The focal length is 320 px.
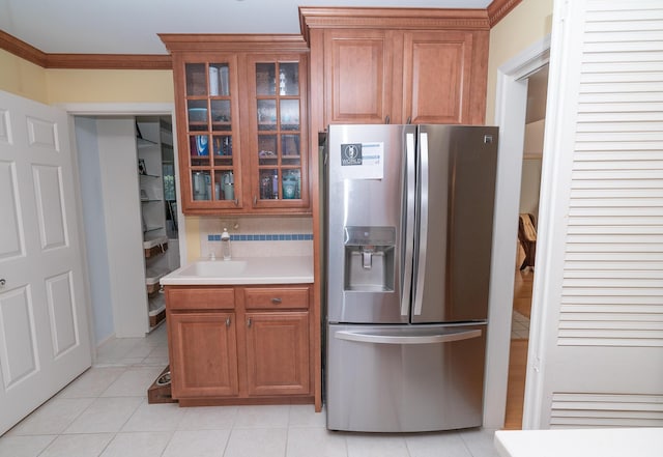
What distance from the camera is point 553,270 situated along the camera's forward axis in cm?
107

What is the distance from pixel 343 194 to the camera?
1.66 m

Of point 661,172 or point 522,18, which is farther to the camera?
point 522,18

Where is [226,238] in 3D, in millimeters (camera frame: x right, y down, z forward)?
(-802, 79, 2412)

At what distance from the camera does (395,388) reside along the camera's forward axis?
69.3 inches

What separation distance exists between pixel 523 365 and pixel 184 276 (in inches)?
105

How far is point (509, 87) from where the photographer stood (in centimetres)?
168

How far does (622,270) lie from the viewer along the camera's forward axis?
1052mm

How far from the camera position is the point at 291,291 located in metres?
1.97

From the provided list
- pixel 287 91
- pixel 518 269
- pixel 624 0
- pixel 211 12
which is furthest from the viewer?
pixel 518 269

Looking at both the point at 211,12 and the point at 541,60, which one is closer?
the point at 541,60

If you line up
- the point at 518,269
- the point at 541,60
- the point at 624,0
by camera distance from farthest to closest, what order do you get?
the point at 518,269 → the point at 541,60 → the point at 624,0

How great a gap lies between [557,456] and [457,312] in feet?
3.59

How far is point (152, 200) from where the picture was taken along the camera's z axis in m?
3.36

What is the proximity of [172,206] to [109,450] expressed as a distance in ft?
8.31

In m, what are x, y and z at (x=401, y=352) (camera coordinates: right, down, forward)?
(0.38, 0.68, 1.73)

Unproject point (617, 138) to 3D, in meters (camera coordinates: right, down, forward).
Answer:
(0.92, -0.29, 1.01)

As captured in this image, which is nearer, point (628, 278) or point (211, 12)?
point (628, 278)

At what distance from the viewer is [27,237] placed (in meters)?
2.00

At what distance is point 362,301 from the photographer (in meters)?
1.72

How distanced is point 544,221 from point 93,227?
10.9ft

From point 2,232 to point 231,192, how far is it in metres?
1.30

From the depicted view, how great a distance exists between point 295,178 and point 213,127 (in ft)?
2.11
